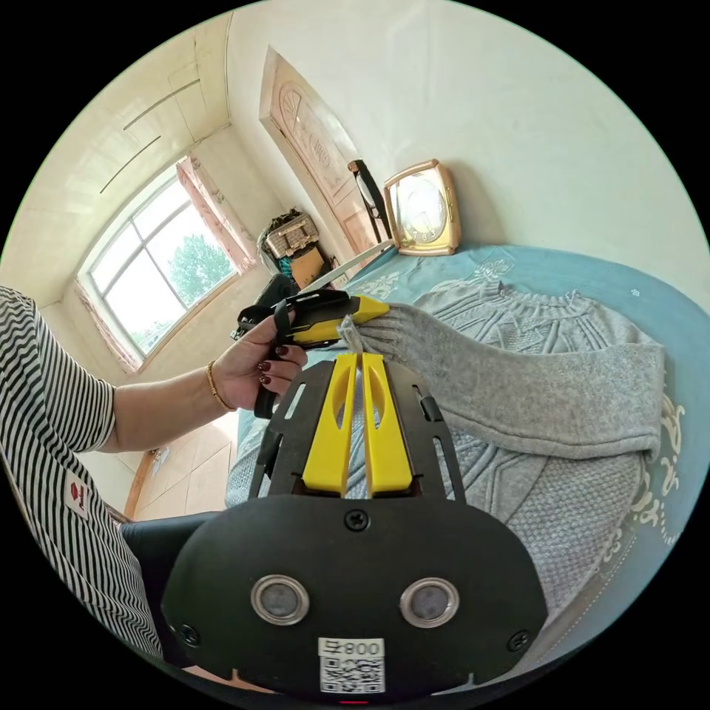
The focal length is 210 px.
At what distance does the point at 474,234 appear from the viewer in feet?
2.030

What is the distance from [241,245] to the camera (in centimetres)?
224.4

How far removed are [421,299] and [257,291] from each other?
108.64 inches

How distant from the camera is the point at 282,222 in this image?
1.844 m

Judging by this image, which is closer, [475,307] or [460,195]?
[475,307]

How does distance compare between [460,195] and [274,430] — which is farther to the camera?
[460,195]

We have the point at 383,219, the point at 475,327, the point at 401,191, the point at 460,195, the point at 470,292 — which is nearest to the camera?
the point at 475,327

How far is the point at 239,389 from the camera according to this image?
19.7 centimetres

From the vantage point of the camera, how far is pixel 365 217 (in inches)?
49.78

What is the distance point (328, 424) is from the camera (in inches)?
2.97

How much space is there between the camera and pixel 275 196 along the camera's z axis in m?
2.203

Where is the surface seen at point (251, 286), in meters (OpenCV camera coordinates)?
(-1.491, -1.005, 2.558)

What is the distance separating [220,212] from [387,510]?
324.2 cm

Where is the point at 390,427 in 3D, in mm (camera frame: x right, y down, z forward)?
(12, 26, 75)

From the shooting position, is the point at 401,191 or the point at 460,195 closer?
the point at 460,195

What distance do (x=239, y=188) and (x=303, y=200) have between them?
130.5 centimetres

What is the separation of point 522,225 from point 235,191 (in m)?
3.219

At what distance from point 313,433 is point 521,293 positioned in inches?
18.75

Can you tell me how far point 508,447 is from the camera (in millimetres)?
179

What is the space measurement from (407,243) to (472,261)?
409 millimetres

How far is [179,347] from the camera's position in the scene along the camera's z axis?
236.9 centimetres

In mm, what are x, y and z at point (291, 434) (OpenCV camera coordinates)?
(-24, 28, 71)

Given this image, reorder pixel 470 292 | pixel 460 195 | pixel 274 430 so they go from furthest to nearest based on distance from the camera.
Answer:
pixel 460 195 → pixel 470 292 → pixel 274 430
